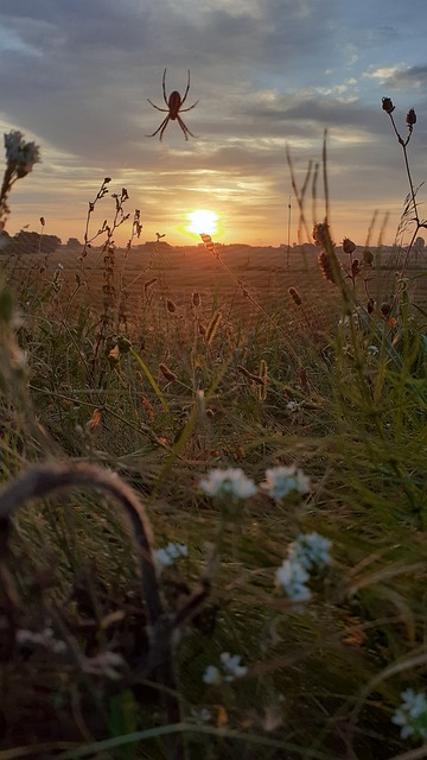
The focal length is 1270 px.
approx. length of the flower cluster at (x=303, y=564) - 1.4 inches
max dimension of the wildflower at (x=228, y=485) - 1.1 inches
